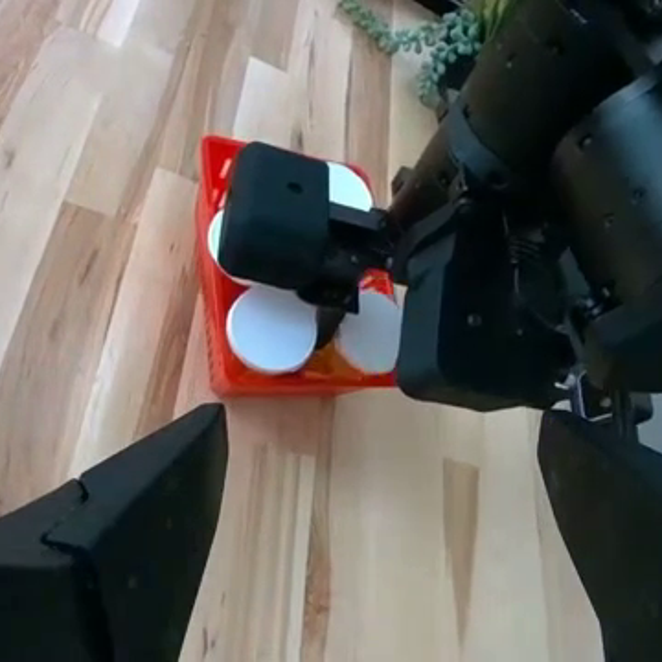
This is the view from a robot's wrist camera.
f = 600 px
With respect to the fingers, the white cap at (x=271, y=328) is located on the left.
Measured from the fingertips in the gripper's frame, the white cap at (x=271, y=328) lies 1.7 inches to the left, 1.6 inches down and 7.2 inches forward.
